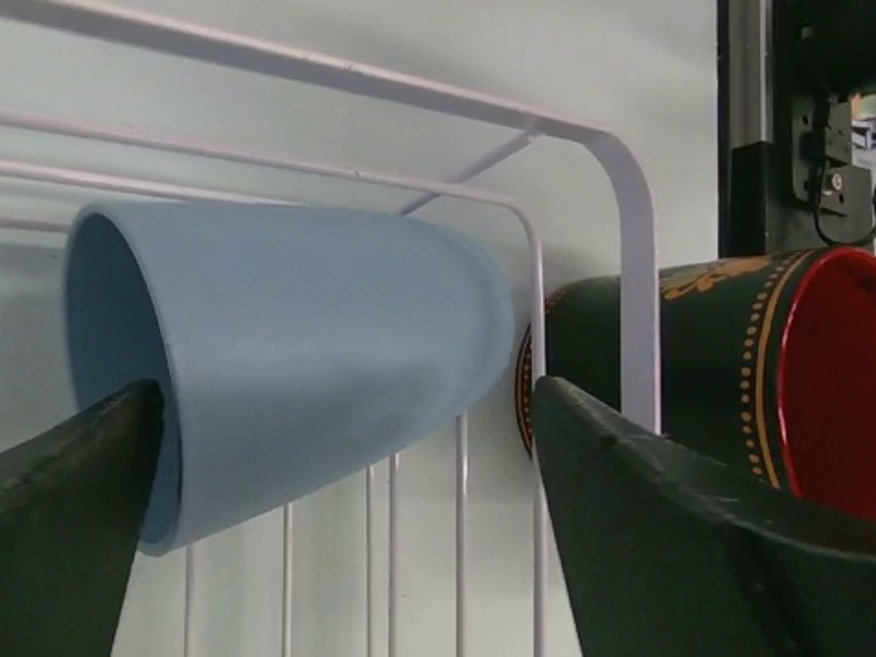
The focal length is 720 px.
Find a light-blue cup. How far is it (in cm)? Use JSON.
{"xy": [308, 339], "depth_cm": 15.3}
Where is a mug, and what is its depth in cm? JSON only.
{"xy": [759, 380], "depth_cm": 21.9}
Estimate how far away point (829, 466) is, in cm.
27.6
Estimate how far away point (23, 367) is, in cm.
20.9
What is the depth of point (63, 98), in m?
0.22
